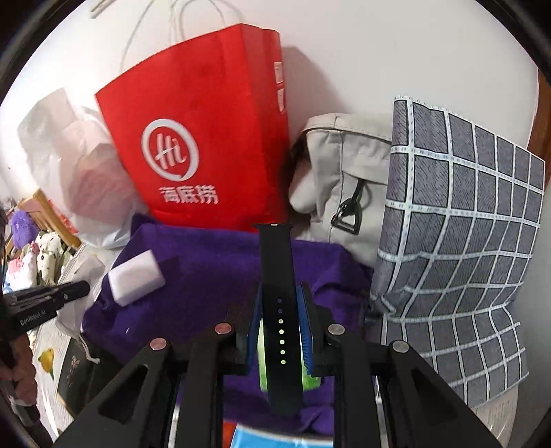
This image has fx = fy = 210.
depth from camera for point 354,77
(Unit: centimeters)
21.0cm

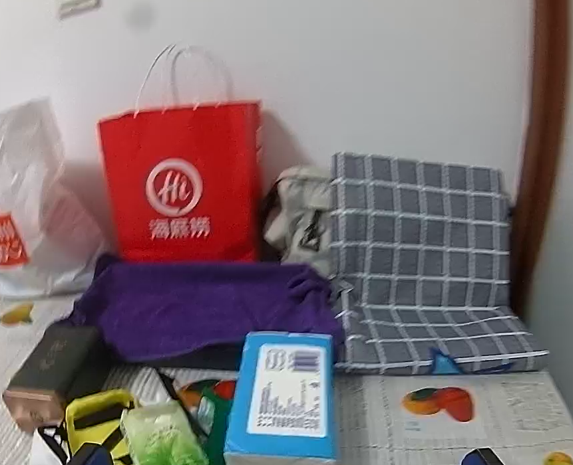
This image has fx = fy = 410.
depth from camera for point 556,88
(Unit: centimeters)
57.4cm

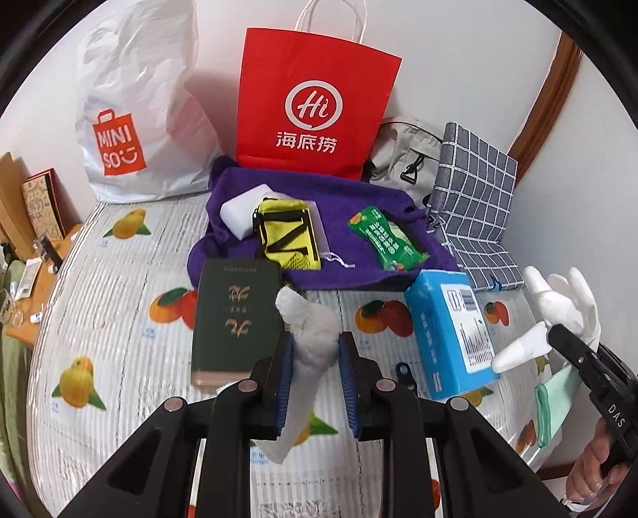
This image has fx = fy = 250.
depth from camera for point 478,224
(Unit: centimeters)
43.4cm

